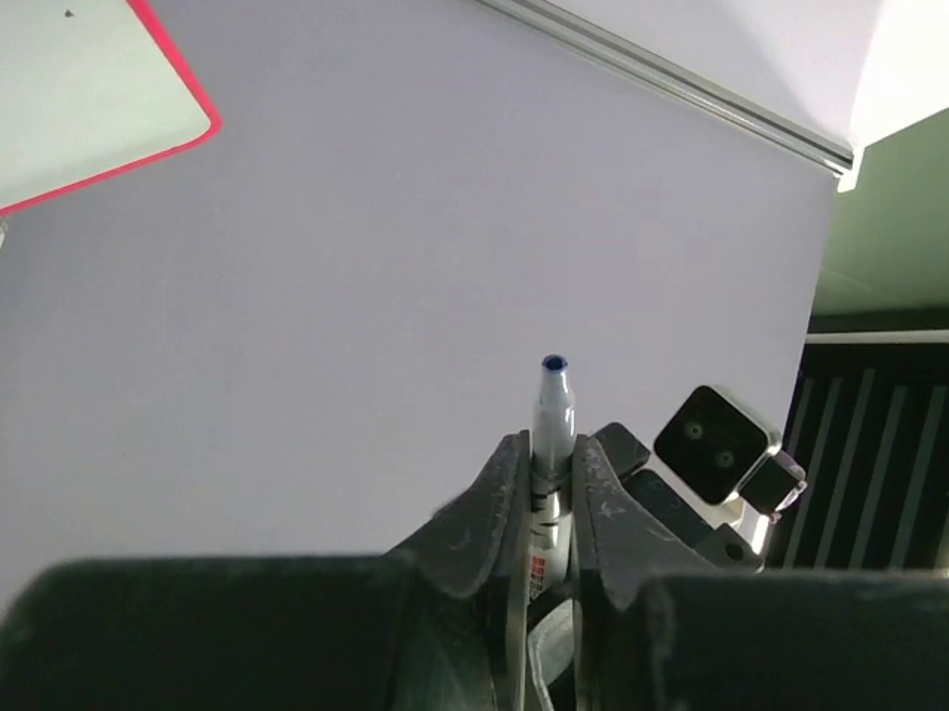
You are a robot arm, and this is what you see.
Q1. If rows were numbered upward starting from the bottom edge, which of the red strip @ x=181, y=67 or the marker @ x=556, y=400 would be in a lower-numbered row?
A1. the marker

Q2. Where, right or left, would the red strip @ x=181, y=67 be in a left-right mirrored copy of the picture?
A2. right

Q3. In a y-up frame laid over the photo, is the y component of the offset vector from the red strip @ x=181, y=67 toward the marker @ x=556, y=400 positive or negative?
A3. negative

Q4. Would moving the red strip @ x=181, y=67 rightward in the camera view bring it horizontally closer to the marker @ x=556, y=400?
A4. yes

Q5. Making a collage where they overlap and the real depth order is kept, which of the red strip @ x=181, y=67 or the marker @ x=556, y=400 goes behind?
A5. the red strip

